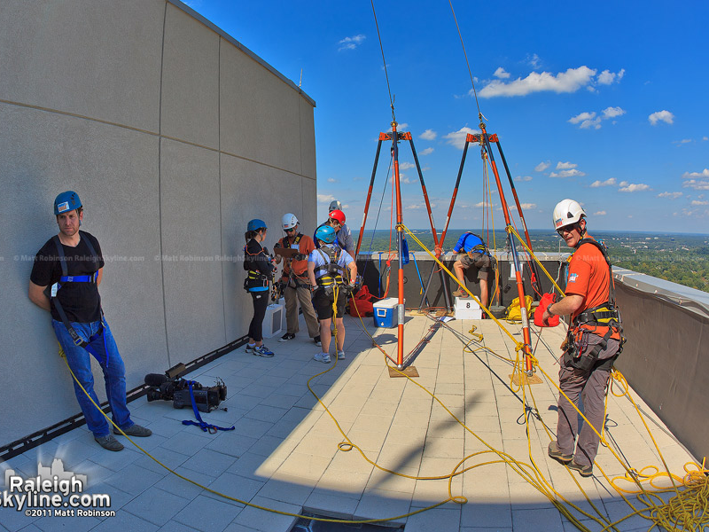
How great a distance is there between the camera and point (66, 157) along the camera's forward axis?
135 inches

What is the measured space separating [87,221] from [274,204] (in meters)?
3.53

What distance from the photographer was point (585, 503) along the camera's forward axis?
2543 mm

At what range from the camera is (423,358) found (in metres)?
5.46

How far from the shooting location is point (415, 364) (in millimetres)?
5211

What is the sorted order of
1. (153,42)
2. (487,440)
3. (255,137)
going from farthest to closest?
1. (255,137)
2. (153,42)
3. (487,440)

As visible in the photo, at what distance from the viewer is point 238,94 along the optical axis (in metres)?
5.78

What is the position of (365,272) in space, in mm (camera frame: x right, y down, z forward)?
(251, 149, 8590)

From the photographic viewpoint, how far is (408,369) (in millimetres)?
5007

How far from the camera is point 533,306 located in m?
7.38

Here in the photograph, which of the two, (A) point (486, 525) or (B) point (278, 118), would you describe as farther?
(B) point (278, 118)

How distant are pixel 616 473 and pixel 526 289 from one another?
547 centimetres

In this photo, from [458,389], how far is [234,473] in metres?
2.54

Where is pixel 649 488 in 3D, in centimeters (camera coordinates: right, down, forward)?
(204, 154, 266)

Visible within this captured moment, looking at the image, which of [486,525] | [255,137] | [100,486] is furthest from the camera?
[255,137]

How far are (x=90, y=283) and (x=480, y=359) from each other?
181 inches

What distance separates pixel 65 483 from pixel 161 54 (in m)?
4.13

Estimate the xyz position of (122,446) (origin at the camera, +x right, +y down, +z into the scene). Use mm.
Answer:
(-1894, 1478, 3253)

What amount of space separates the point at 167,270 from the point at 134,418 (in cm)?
160

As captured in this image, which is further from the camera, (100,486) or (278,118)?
(278,118)

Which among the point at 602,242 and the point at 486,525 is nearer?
the point at 486,525

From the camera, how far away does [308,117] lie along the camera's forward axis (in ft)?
27.7

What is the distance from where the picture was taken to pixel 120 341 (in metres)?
3.96
